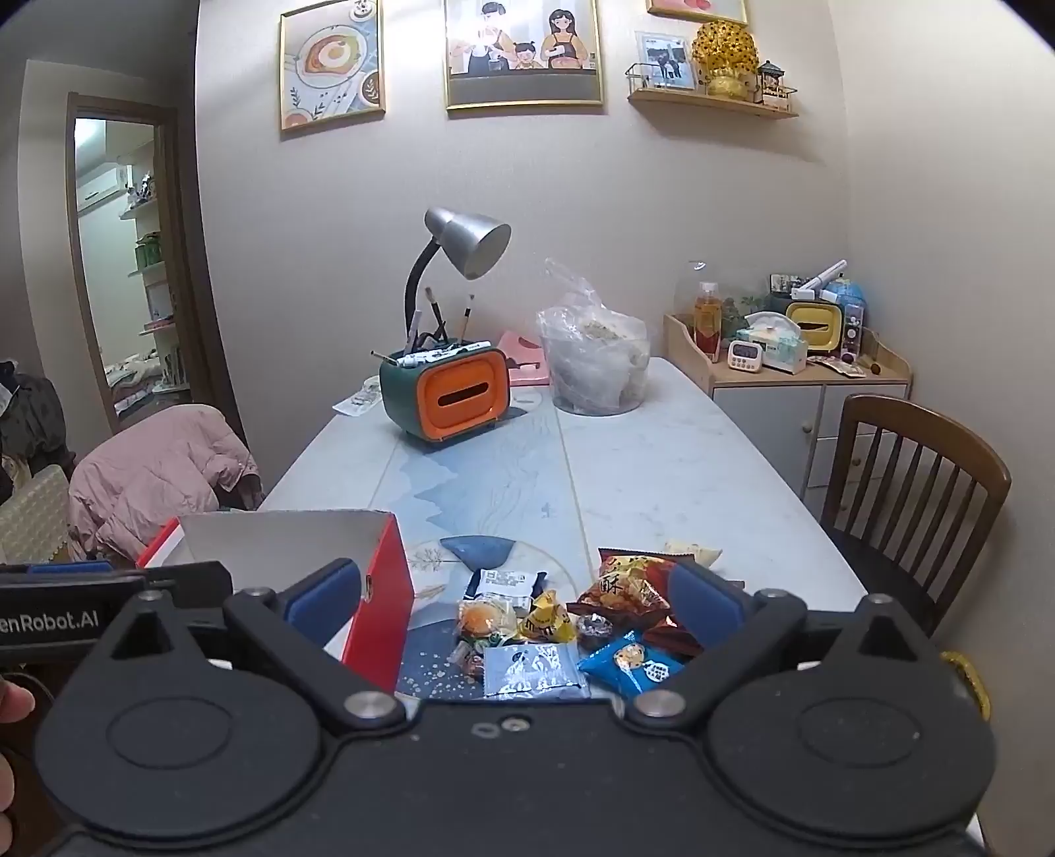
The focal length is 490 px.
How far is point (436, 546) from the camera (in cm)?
58.2
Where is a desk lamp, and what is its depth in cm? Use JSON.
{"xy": [474, 242], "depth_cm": 87.0}
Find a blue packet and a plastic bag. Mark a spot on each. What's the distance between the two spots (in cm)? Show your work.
Blue packet: at (632, 668), depth ~ 36.0 cm
Plastic bag: at (599, 349), depth ~ 85.1 cm
Offset across the image ~ 35.7 cm
Depth offset = 85.1 - 36.0 = 49.1 cm
Total distance = sqrt(offset across the image**2 + depth offset**2) = sqrt(35.7**2 + 49.1**2) = 60.7 cm
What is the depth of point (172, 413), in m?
1.025
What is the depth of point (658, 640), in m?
0.378
